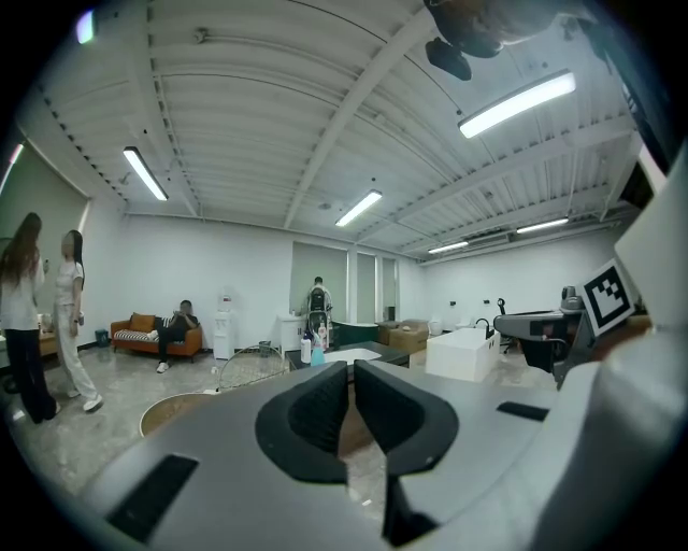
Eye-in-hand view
<question>How much farther off is the spot at [376, 321] than the spot at [360, 131]?</question>
<answer>roughly 10.7 ft</answer>
<question>Using depth, how far is the spot at [376, 321] from the spot at [231, 251]?</question>
<answer>roughly 13.4 ft</answer>
<question>distance camera the spot at [376, 294]</question>
<answer>roughly 15.4 ft</answer>
<question>Answer this for the image: the spot at [228, 201] closer to the camera than the spot at [360, 155]? (yes/no)</question>
<answer>no</answer>
<question>From the camera's viewpoint, is the spot at [307, 222] closer in than the spot at [231, 251]? (yes/no)</question>
<answer>no</answer>
<question>Let me check the distance from the spot at [360, 131] to the spot at [228, 201].</question>
<answer>roughly 8.5 ft</answer>
